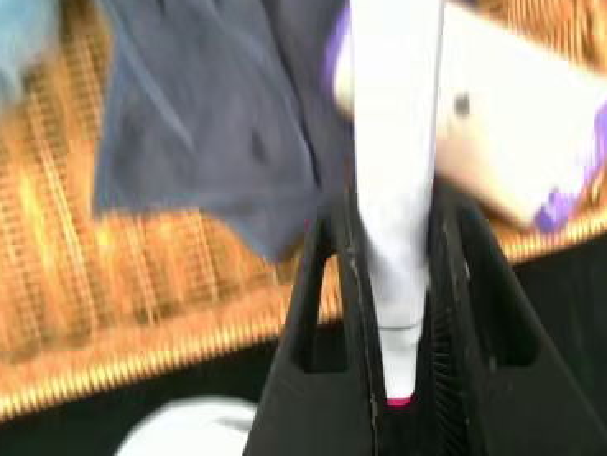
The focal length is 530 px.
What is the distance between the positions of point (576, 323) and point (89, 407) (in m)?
0.255

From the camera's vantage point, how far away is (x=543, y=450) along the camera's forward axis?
67 millimetres

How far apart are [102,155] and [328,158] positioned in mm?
98

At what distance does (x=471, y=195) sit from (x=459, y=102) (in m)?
0.044

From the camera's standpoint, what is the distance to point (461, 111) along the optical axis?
7.38 inches

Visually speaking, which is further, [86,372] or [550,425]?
[86,372]

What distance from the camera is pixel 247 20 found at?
218 millimetres

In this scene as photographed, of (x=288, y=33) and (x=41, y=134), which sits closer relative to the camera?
(x=288, y=33)

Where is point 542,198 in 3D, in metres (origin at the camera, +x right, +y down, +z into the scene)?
(0.086, -0.011, 0.183)

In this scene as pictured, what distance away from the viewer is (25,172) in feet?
0.838

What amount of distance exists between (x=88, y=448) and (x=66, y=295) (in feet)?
0.252

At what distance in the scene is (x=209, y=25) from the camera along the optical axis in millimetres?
224

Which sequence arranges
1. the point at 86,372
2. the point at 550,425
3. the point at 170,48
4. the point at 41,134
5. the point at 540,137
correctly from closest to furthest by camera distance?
1. the point at 550,425
2. the point at 540,137
3. the point at 86,372
4. the point at 170,48
5. the point at 41,134

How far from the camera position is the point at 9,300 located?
0.846 ft

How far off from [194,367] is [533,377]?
0.712 feet

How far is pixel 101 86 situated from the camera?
25.3cm

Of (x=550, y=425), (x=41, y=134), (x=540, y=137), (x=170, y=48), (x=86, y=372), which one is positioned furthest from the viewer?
(x=41, y=134)

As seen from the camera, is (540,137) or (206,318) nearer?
(540,137)

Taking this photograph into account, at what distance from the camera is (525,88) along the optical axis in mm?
179

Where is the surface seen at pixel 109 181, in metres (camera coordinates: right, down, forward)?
(-0.084, -0.020, 0.240)

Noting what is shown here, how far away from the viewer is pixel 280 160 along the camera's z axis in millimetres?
237

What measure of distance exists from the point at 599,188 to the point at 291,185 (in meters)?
0.133

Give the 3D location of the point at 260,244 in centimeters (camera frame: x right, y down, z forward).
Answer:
(-1.9, 0.7, 24.7)
